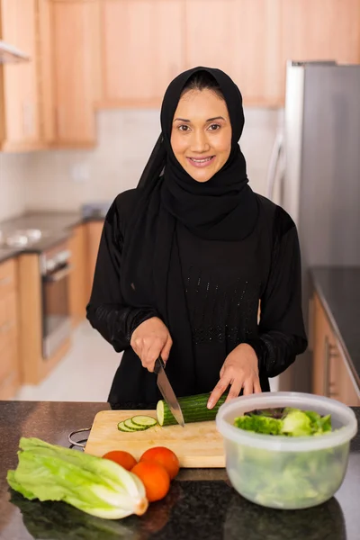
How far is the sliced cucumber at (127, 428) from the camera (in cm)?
136.0
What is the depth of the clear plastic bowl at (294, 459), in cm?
104.8
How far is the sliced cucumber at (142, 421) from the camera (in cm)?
138.5
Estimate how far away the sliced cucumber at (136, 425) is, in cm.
136.7
